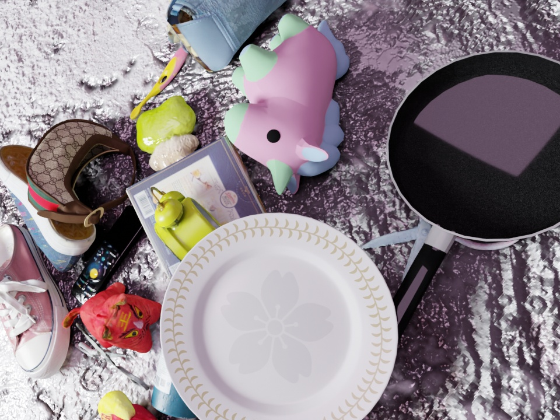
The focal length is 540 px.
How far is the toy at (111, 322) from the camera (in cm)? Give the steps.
Endpoints: (69, 311), (149, 351)
Actual size ≈ 11.4 cm
Size in pixels = √((149 − 69)² + (351 − 311)²) = 89 px
Depth = focal length × actual size ÷ size in pixels = 540 × 11.4 ÷ 89 = 69.2 cm
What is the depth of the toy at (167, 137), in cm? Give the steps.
Endpoints: (138, 147), (196, 115)
Actual size ≈ 9.0 cm
Size in pixels = √((196 − 138)² + (147 − 115)²) = 66 px
Depth = focal length × actual size ÷ size in pixels = 540 × 9.0 ÷ 66 = 73.6 cm
